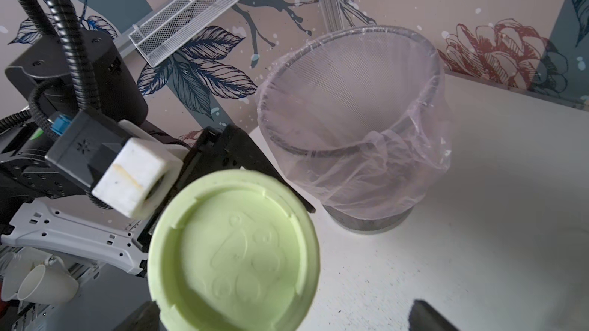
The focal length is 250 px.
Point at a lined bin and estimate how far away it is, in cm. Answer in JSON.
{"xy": [423, 63], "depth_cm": 31.8}
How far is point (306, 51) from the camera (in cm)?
41.7
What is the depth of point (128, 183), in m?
0.115
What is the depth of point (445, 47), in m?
0.629
